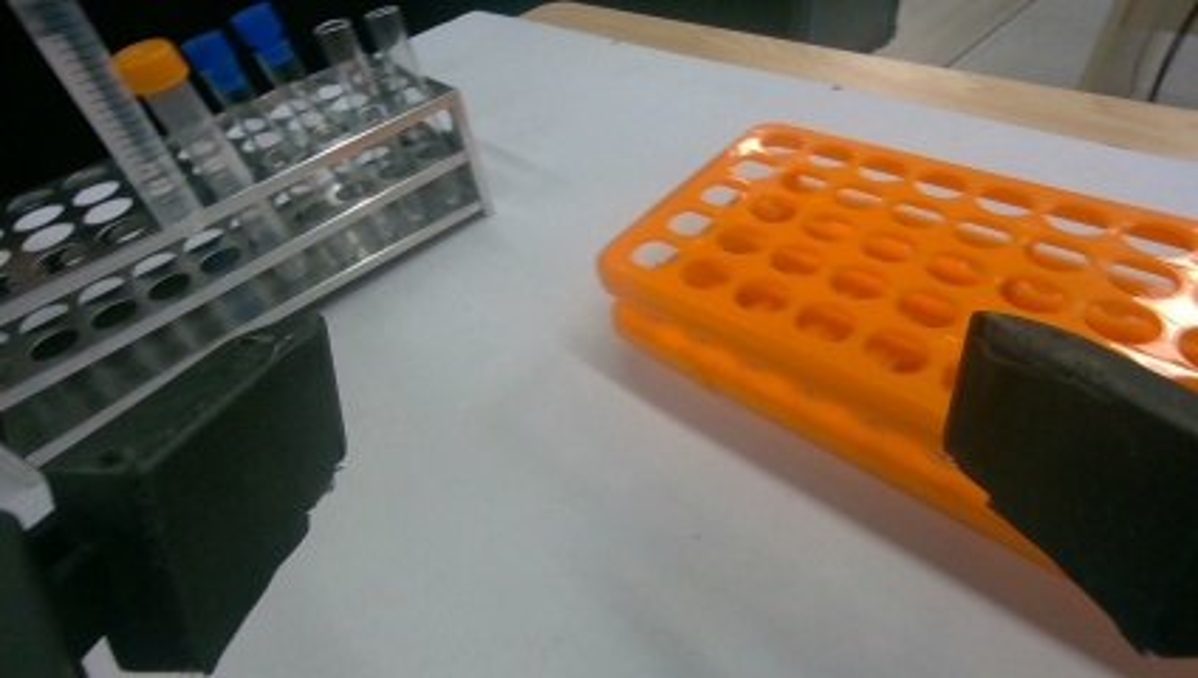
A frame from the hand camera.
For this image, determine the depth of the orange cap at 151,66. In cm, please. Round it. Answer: 22 centimetres.
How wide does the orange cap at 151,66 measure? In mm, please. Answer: 19 millimetres.
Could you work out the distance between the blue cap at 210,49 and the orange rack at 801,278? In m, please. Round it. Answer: 0.24 metres.
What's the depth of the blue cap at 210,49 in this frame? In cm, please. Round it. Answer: 24 centimetres.
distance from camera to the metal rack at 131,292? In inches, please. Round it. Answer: 11 inches.
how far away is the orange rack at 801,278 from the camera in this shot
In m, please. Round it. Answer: 0.21 metres.
